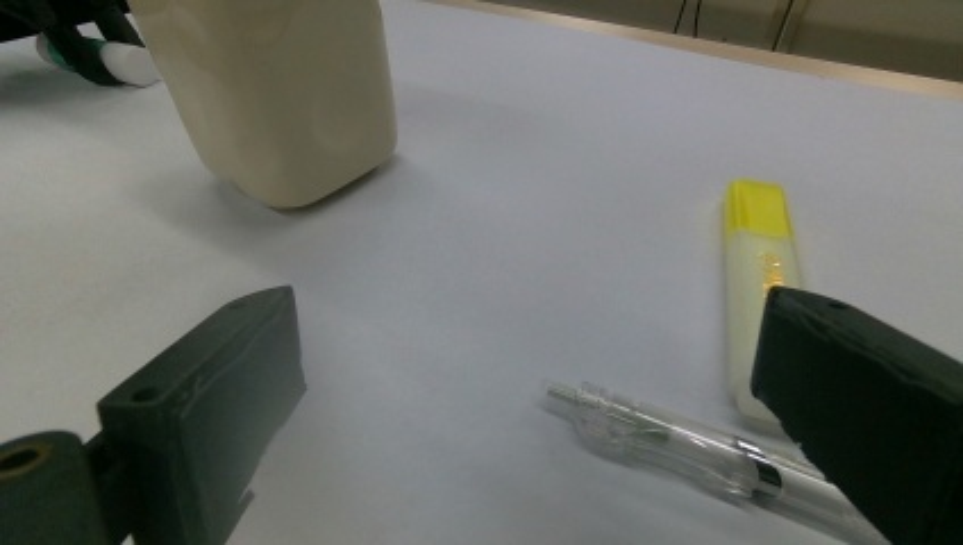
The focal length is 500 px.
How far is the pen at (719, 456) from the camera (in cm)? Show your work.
True span ≈ 1.6 cm
Edges: (708, 490), (727, 434)
Apparent span = √((727 − 708)² + (490 − 434)²) = 59 px
Distance from the camera = focal length × true span / apparent span = 500 × 1.6 / 59 = 13.6 cm
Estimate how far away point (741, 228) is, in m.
0.195
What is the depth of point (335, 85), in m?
0.205
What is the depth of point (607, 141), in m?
0.273
